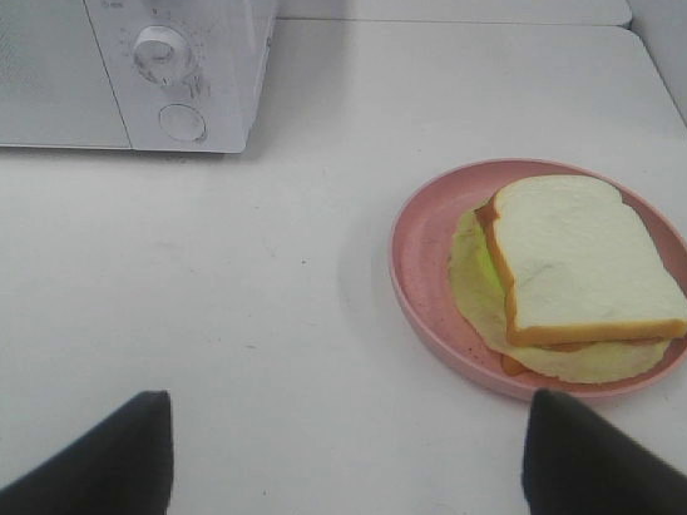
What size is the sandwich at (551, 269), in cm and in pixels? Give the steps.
True span: about 14.9 cm
Opposite edges: (504, 186), (616, 380)
Apparent span = sqrt((616 - 504)^2 + (380 - 186)^2) = 224 px
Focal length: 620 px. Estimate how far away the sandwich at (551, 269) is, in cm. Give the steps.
Distance from the camera = focal length * true span / apparent span = 620 * 14.9 / 224 = 41.2 cm
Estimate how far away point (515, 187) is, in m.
0.45
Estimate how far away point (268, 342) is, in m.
0.42
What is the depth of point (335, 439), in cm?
37.6
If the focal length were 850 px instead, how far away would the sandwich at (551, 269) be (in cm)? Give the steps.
Distance from the camera = focal length * true span / apparent span = 850 * 14.9 / 224 = 56.5 cm
